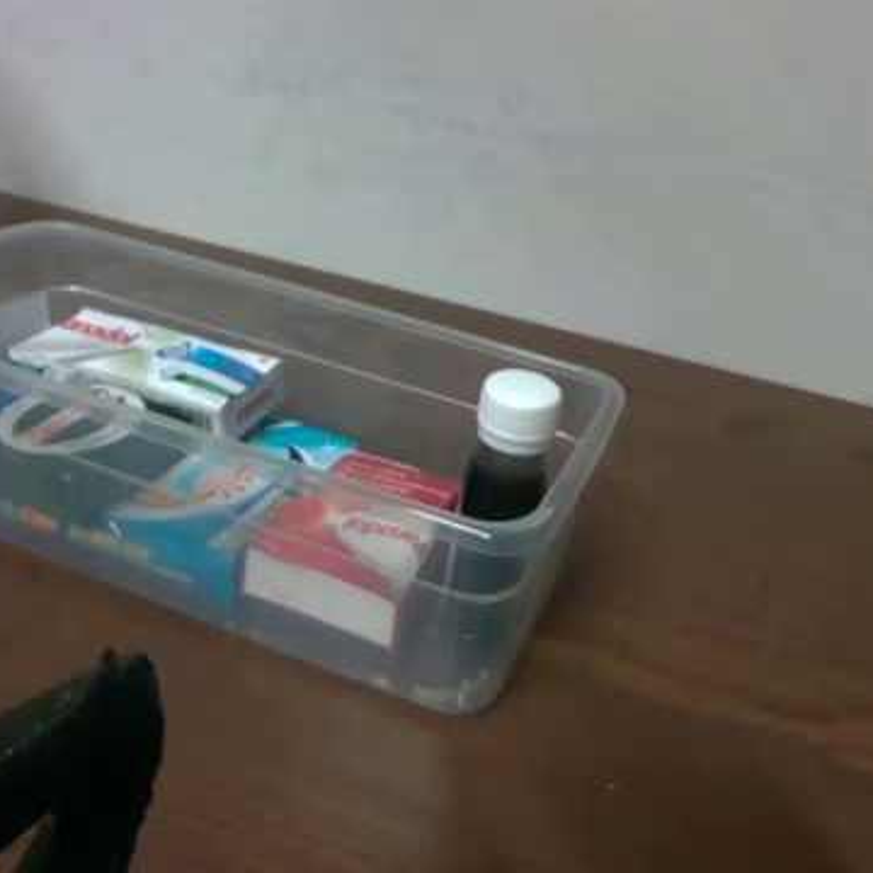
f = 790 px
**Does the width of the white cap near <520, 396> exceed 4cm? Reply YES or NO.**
NO

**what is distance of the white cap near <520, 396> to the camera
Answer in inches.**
Along the camera's viewing axis, the white cap near <520, 396> is 11.1in out.

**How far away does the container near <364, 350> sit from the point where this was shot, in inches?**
From the viewpoint of this photo, the container near <364, 350> is 14.6in away.

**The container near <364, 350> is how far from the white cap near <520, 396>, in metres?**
distance from the white cap near <520, 396> to the container near <364, 350> is roughly 0.121m

